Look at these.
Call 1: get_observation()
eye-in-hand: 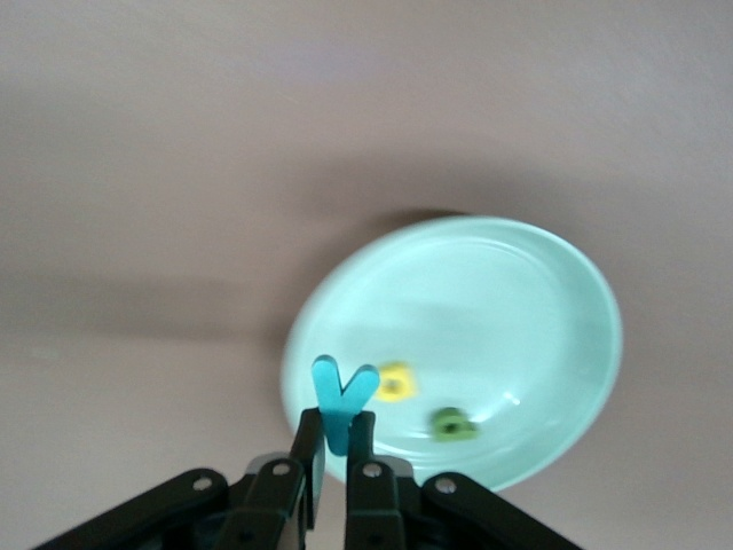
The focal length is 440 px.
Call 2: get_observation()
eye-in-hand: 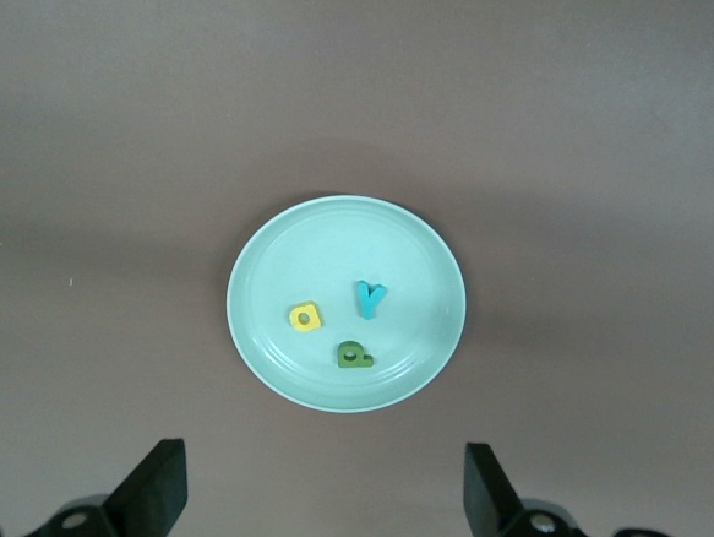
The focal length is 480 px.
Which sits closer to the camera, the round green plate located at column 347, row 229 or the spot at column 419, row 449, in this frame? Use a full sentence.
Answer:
Of the spot at column 419, row 449 and the round green plate located at column 347, row 229, the one nearer the lens is the round green plate located at column 347, row 229.
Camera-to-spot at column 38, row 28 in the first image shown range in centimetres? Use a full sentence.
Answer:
The z-distance from the camera to the spot at column 38, row 28 in the first image shown is 19.6 centimeters.
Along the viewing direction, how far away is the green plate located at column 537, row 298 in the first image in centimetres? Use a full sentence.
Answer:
The depth of the green plate located at column 537, row 298 in the first image is 26.5 centimeters.
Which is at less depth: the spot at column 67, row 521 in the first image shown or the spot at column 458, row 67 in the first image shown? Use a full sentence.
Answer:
Between the spot at column 67, row 521 in the first image shown and the spot at column 458, row 67 in the first image shown, the one more in the foreground is the spot at column 458, row 67 in the first image shown.
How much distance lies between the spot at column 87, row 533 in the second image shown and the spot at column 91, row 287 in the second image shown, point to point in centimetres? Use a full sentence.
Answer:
distance from the spot at column 87, row 533 in the second image shown to the spot at column 91, row 287 in the second image shown is roughly 35.8 centimeters
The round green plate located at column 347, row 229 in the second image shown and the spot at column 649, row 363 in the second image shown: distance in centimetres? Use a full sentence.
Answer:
A straight line from the round green plate located at column 347, row 229 in the second image shown to the spot at column 649, row 363 in the second image shown would be 31.4 centimeters long.
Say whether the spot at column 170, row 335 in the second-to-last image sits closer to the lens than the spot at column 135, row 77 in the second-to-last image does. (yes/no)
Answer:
No
